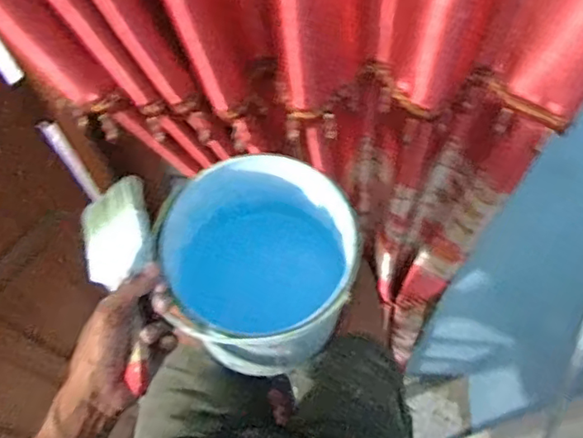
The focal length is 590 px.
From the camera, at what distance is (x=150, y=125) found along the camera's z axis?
0.741 meters

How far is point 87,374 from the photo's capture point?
0.456 meters

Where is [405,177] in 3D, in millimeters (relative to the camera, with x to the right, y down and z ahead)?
(173, -64, 894)

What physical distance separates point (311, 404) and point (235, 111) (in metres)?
0.358

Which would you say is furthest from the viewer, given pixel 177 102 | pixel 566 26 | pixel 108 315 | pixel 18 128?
pixel 18 128

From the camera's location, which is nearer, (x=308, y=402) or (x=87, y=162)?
(x=308, y=402)

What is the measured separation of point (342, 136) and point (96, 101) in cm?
34.3

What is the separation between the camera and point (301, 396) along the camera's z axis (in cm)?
65.8

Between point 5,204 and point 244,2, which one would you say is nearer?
point 244,2

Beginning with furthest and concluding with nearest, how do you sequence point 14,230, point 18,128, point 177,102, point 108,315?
point 14,230, point 18,128, point 177,102, point 108,315

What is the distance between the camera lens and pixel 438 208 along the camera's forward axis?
1.101 m

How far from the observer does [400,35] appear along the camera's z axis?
650 mm

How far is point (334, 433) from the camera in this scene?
0.645 metres

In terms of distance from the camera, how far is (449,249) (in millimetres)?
1187

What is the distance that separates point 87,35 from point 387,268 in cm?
81.7

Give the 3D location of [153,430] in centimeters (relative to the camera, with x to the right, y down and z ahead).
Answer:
(-14.9, 22.7, 63.0)

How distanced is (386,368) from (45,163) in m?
0.723

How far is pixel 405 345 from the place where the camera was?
1811 millimetres

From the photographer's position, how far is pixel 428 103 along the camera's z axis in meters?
0.693

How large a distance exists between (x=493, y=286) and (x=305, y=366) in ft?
5.046

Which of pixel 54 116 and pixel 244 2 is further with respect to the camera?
pixel 54 116

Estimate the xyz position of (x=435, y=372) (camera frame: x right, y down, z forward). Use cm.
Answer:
(57.6, 61.3, 234.1)

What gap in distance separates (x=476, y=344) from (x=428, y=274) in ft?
3.109
